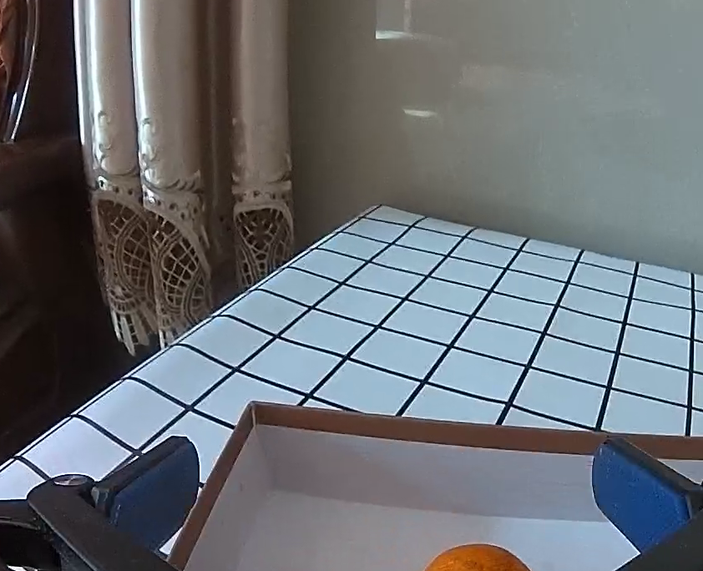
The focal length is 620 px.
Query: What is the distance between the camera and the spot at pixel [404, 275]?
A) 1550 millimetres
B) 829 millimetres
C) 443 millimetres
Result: C) 443 millimetres
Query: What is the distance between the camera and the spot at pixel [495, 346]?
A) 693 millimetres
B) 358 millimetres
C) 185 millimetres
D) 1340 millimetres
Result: B) 358 millimetres
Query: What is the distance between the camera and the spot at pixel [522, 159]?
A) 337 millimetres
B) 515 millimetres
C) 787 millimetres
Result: B) 515 millimetres
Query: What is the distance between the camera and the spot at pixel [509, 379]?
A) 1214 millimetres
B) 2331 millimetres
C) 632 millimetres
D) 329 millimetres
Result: D) 329 millimetres
